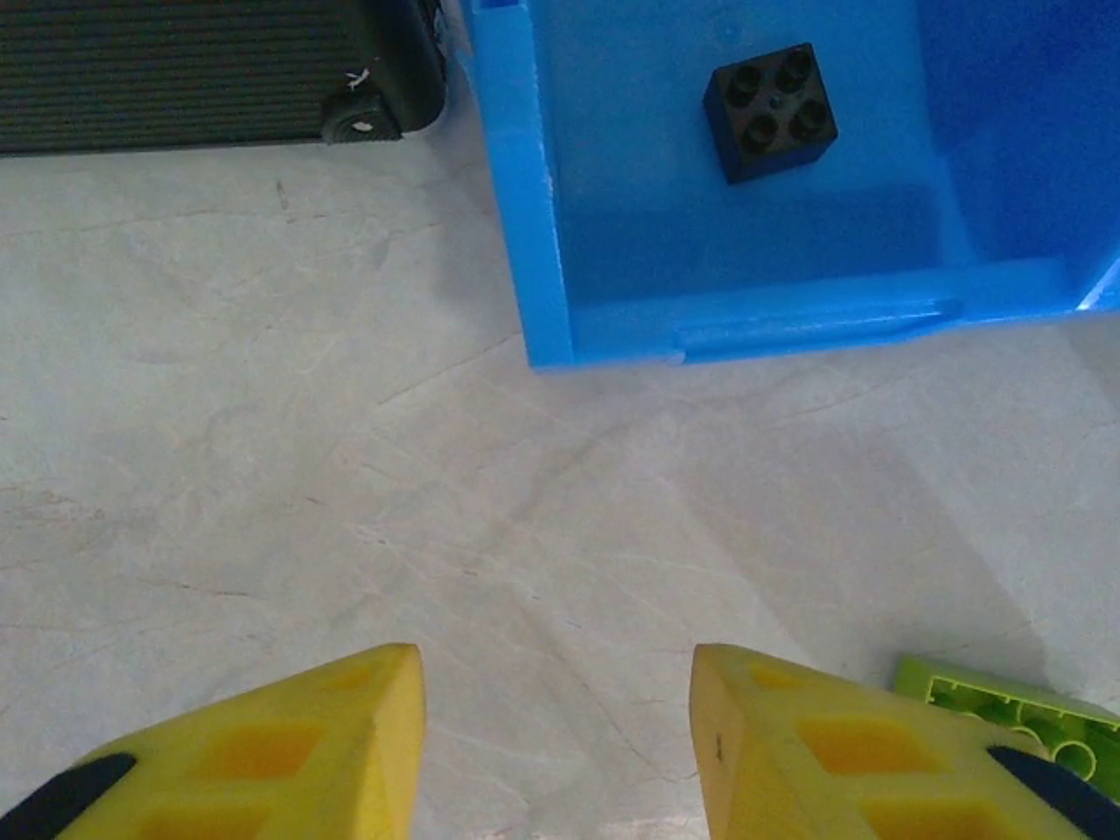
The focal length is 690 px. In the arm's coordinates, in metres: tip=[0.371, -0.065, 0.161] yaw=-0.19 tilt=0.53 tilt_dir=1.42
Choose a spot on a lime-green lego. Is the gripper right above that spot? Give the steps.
Lime-green lego: pixel (1078, 730)
Where the gripper would land: (563, 558)
Error right in the picture ~ 0.157 m
Error up in the picture ~ -0.051 m
Picture right, in the arm's axes = (cos(yaw), sin(yaw)) = (cos(-0.19), sin(-0.19)) = (0.982, -0.189)
Picture up, in the arm's axes = (-sin(yaw), cos(yaw)) = (0.189, 0.982)
Move = error right * picture right + error up * picture up = 0.157 * (0.982, -0.189) + (-0.051) * (0.189, 0.982) = (0.145, -0.080) m
Goal = tip + move = (0.371, -0.065) + (0.145, -0.080) = (0.516, -0.145) m
Length of the move = sqrt(0.145**2 + (-0.080)**2) = 0.166 m
Lined up (within 0.02 m)? 0.166 >= 0.02, so no
